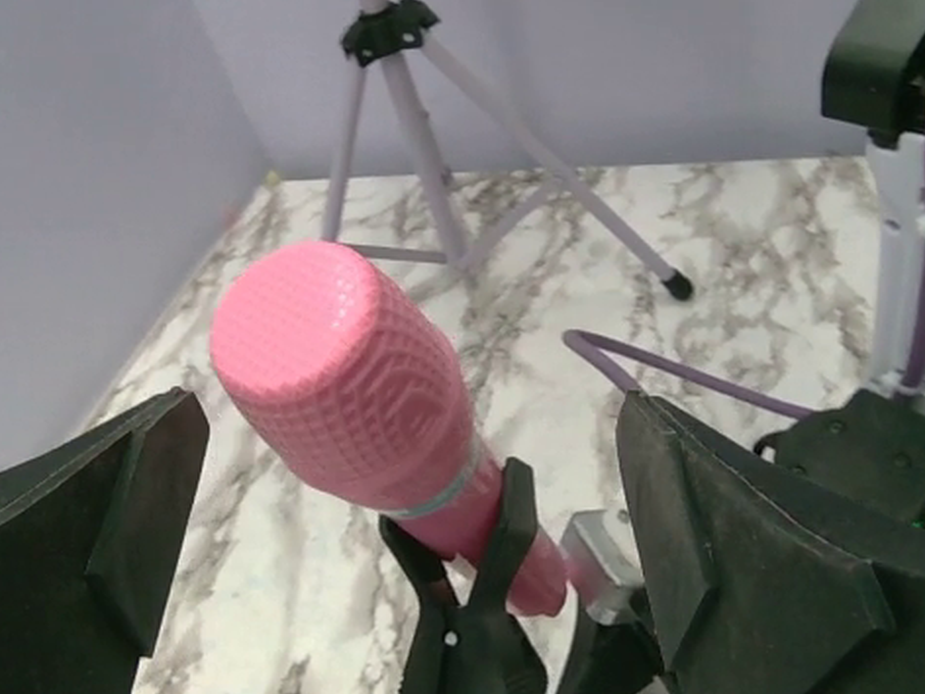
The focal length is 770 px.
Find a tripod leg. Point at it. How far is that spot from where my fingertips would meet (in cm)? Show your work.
Where the fingertips would meet: pixel (408, 414), depth ~ 14.9 cm
Tripod leg: pixel (465, 81), depth ~ 56.7 cm
Ahead = object depth - fingertip depth = 56.7 - 14.9 = 41.8 cm
Right of the fingertips ~ 2.3 cm
Down from the fingertips ~ -19.3 cm
Total distance = sqrt(ahead**2 + right**2 + down**2) = sqrt(41.8**2 + 2.3**2 + (-19.3)**2) = 46.1 cm
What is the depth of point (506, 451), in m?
0.585
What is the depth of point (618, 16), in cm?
73.6
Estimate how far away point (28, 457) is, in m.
0.701
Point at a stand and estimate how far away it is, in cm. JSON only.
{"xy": [390, 28], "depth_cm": 54.3}
